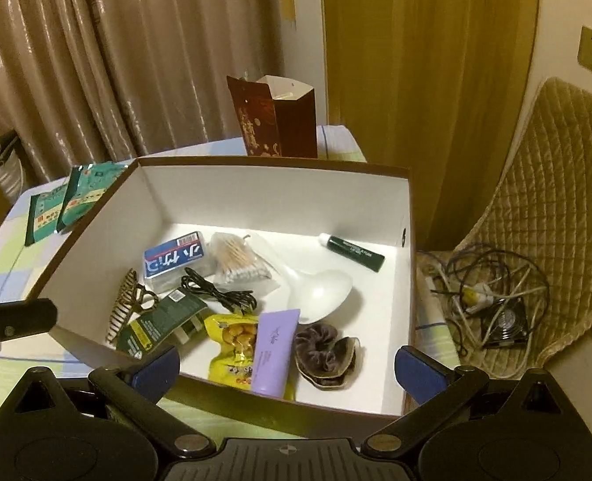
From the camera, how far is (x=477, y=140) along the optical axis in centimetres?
67.4

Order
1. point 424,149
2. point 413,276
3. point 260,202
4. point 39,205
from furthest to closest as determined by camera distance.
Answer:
1. point 424,149
2. point 39,205
3. point 260,202
4. point 413,276

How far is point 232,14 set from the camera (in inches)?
38.01

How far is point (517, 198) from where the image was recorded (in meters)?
0.644

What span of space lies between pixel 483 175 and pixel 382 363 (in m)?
0.675

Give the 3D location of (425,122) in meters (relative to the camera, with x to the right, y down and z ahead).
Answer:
(0.279, -0.258, 0.643)

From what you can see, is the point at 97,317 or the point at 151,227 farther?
the point at 151,227

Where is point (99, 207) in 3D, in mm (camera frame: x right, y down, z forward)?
(-229, -43, 336)

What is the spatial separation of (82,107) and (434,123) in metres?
1.334

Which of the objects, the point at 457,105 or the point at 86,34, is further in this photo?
the point at 86,34

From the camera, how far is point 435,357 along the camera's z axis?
0.300 m

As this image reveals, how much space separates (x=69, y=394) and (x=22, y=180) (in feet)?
5.443

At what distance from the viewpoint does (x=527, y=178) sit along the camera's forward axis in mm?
599

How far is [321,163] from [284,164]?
4.1 centimetres

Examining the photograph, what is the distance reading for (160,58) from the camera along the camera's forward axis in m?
1.074

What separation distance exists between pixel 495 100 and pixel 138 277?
0.772 m

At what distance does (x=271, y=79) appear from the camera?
46.9 cm

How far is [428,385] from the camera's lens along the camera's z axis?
0.312 feet

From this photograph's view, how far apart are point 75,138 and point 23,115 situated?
1.077 feet

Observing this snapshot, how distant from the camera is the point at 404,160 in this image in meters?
0.718

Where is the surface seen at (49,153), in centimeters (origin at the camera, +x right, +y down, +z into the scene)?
(-118.7, -45.4, 123.5)

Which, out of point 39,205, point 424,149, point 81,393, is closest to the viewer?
point 81,393
